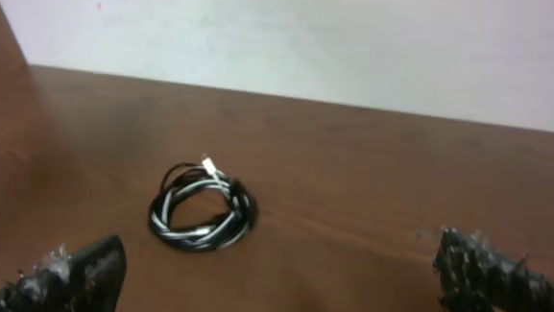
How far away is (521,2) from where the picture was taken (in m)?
0.446

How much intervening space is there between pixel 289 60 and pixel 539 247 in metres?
0.471

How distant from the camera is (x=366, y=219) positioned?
0.361 metres

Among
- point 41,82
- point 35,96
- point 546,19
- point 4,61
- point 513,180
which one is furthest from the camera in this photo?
point 4,61

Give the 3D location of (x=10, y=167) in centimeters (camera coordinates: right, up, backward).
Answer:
(-40.2, -1.7, -46.1)

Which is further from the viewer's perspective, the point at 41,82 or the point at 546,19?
the point at 41,82

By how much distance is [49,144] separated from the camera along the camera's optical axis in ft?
1.686

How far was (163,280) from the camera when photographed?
0.300 metres

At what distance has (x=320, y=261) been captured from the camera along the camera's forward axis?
0.315 meters

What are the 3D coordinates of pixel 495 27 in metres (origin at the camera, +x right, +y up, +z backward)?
(0.334, 0.196, -0.471)

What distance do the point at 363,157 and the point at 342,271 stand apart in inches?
7.98

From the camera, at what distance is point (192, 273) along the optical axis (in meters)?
0.307

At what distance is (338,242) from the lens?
334mm

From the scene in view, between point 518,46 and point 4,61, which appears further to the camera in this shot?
point 4,61

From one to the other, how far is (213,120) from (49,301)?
523 mm

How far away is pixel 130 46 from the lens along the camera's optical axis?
2.385 feet

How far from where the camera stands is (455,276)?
86mm

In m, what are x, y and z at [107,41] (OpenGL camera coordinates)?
(-0.412, 0.277, -0.745)

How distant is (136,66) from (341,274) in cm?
69.0

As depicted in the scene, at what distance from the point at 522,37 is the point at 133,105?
0.691 meters

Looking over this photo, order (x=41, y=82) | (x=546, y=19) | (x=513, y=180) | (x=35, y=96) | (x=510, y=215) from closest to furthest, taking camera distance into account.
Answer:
1. (x=510, y=215)
2. (x=513, y=180)
3. (x=546, y=19)
4. (x=35, y=96)
5. (x=41, y=82)

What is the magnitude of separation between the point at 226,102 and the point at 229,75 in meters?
0.075

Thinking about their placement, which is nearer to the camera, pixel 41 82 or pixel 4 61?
pixel 41 82
